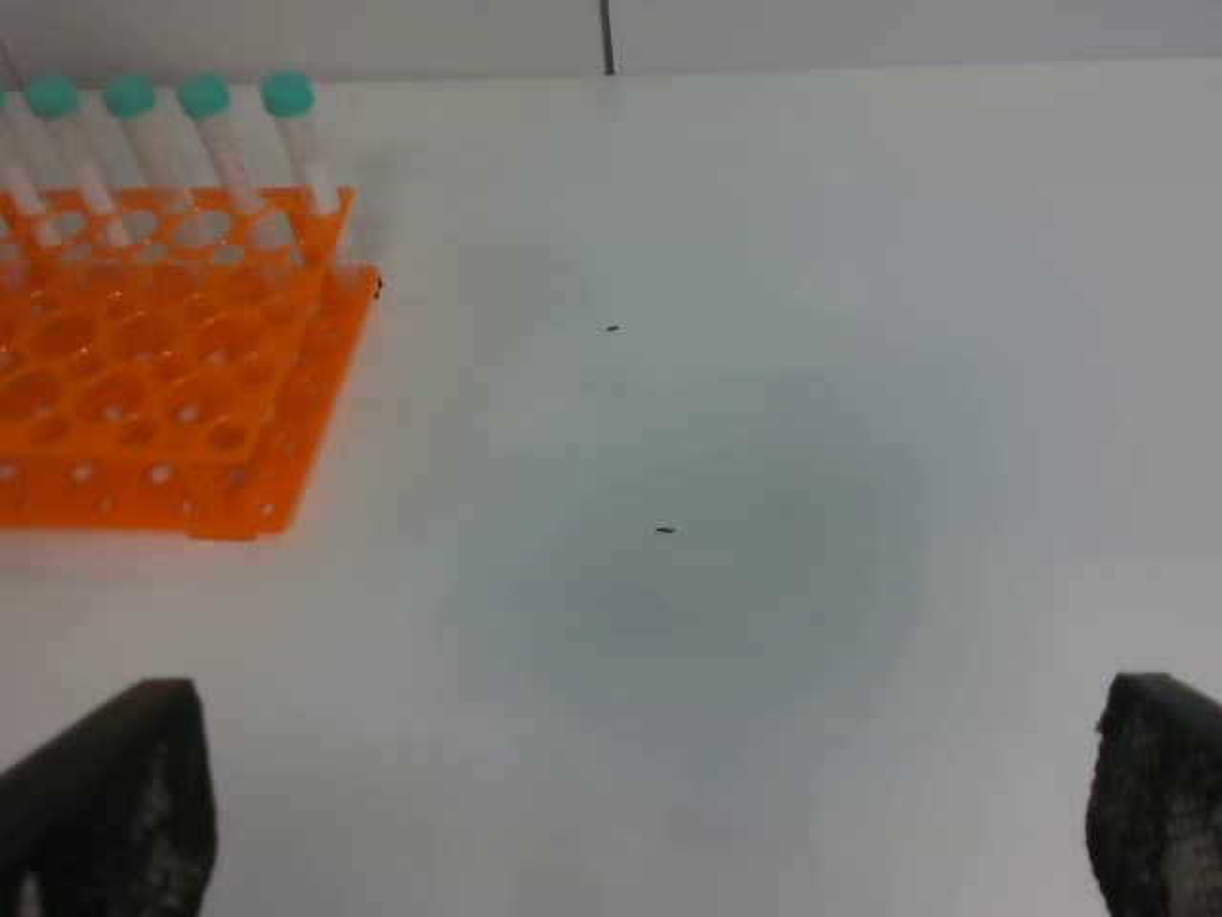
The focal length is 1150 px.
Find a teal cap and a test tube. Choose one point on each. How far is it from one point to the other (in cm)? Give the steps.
Teal cap: at (201, 94), depth ~ 51.6 cm
Test tube: at (52, 100), depth ~ 51.7 cm
Offset in the image plane ~ 6.7 cm
Depth offset = 51.7 - 51.6 = 0.1 cm
Straight-line distance = sqrt(offset in the image plane**2 + depth offset**2) = sqrt(6.7**2 + 0.1**2) = 6.7 cm
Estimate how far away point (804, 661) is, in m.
0.424
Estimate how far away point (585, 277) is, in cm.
58.7
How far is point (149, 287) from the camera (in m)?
0.538
